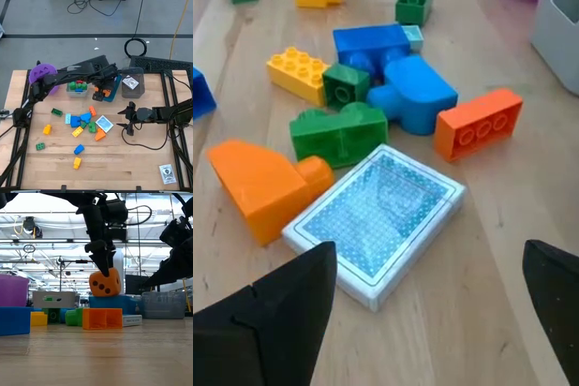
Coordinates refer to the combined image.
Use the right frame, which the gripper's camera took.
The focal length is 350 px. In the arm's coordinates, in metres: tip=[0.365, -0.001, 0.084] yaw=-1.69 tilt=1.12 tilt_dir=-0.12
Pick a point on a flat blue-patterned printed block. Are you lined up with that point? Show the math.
Flat blue-patterned printed block: at (375, 218)
Spot straight below the gripper: (418, 348)
Offset right in the image ≈ -0.022 m
Offset up in the image ≈ 0.065 m
Image right, in the arm's axes = (cos(yaw), sin(yaw)) = (cos(-1.69), sin(-1.69)) = (-0.119, -0.993)
Image up, in the arm's axes = (-sin(yaw), cos(yaw)) = (0.993, -0.119)
Move = offset right * image right + offset up * image up = -0.022 * (-0.119, -0.993) + 0.065 * (0.993, -0.119) = (0.067, 0.014) m
Goal = tip + move = (0.365, -0.001) + (0.067, 0.014) = (0.432, 0.013) m
Length of the move = sqrt(0.067^2 + 0.014^2) = 0.068 m
Lined up (within 0.02 m)? 0.068 >= 0.02, so no
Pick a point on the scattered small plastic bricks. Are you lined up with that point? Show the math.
Scattered small plastic bricks: at (361, 86)
Spot straight below the gripper: (418, 348)
Offset right in the image ≈ -0.037 m
Offset up in the image ≈ 0.183 m
Image right, in the arm's axes = (cos(yaw), sin(yaw)) = (cos(-1.69), sin(-1.69)) = (-0.119, -0.993)
Image up, in the arm's axes = (-sin(yaw), cos(yaw)) = (0.993, -0.119)
Move = offset right * image right + offset up * image up = -0.037 * (-0.119, -0.993) + 0.183 * (0.993, -0.119) = (0.186, 0.015) m
Goal = tip + move = (0.365, -0.001) + (0.186, 0.015) = (0.551, 0.014) m
Length of the move = sqrt(0.186^2 + 0.015^2) = 0.187 m
Lined up (within 0.02 m)? 0.187 >= 0.02, so no
